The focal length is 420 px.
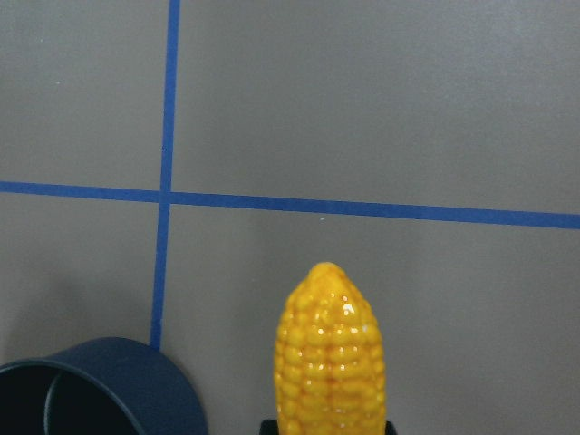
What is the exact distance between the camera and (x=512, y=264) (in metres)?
0.29

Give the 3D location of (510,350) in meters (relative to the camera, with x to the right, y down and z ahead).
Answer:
(0.156, 0.095, 0.295)

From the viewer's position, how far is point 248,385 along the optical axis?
33.5 cm

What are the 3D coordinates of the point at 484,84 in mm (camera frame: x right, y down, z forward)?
(140, -95, 300)

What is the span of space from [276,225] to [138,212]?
0.402 feet

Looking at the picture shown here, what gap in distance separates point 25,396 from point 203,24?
1.121 feet

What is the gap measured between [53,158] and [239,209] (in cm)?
18.3

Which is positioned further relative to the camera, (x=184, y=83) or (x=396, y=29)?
(x=184, y=83)

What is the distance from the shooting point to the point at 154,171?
1.162 feet

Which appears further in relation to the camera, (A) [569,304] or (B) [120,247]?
(B) [120,247]

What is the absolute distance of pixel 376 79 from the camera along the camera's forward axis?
0.32m

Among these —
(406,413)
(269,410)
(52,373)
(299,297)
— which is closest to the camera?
(299,297)

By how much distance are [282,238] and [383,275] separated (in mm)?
83

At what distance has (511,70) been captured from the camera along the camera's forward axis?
0.30 m

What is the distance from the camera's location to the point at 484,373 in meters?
0.30

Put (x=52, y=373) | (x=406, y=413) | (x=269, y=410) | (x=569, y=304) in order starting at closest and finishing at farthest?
(x=569, y=304), (x=406, y=413), (x=269, y=410), (x=52, y=373)

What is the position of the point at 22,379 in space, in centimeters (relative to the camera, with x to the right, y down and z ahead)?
(-20.9, 12.7, 32.4)

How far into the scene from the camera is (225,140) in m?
0.34

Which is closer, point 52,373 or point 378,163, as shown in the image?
point 378,163

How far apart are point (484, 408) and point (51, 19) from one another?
0.48 meters

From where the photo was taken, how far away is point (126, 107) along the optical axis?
1.183ft

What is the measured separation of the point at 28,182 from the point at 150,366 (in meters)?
0.21

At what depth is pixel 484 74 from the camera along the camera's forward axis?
30.0 cm
